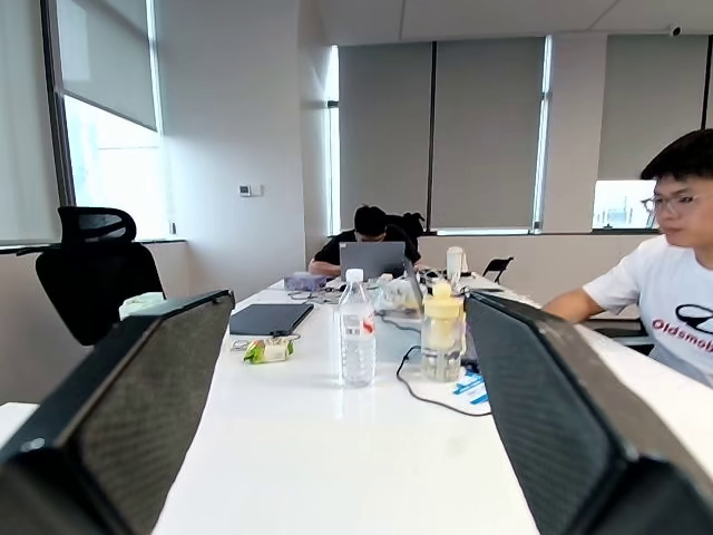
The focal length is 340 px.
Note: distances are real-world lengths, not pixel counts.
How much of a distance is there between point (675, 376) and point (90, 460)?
0.95 metres

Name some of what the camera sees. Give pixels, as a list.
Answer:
- clear water bottle [358, 346]

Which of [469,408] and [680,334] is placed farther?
[680,334]

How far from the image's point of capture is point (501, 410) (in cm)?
7.7

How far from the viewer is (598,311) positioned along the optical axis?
0.99m

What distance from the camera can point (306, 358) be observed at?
0.80m

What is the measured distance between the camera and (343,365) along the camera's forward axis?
652 millimetres

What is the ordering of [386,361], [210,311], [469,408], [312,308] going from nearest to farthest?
[210,311] → [469,408] → [386,361] → [312,308]

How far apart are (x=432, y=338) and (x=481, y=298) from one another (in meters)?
0.60

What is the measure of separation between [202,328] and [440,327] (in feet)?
2.03

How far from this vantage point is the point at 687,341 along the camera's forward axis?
30.43 inches

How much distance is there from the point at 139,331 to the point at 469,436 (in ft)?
1.74

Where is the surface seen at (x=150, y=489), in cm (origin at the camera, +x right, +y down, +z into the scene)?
(-3.8, 3.8, 6.2)

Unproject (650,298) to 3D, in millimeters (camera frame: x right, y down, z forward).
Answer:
(757, 34, 876)

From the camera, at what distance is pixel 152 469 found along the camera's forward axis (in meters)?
0.06

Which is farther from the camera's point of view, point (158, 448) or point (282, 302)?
point (282, 302)

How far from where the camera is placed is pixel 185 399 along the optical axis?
0.242 feet

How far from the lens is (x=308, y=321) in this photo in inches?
43.85
